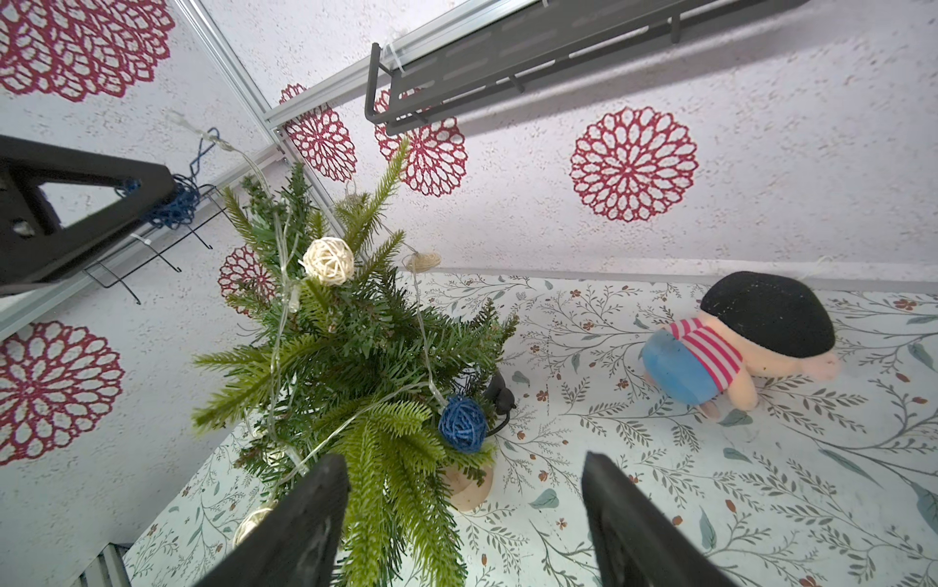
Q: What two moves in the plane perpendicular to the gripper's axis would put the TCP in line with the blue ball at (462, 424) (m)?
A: To center the blue ball at (462, 424) on the tool axis, the gripper moves 0.003 metres to the left and 0.071 metres down.
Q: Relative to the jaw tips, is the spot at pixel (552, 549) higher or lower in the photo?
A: The spot at pixel (552, 549) is lower in the photo.
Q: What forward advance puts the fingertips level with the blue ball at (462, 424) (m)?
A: Close to 0.081 metres.
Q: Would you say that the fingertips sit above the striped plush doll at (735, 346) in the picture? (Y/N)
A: N.
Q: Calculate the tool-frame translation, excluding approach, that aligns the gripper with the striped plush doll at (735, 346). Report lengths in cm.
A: The gripper should go 28.6 centimetres to the right and 12.0 centimetres down.
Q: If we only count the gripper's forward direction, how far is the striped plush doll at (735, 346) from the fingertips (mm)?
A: Roughly 225 millimetres ahead of the tips.
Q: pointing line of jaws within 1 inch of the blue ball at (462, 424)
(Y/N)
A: N
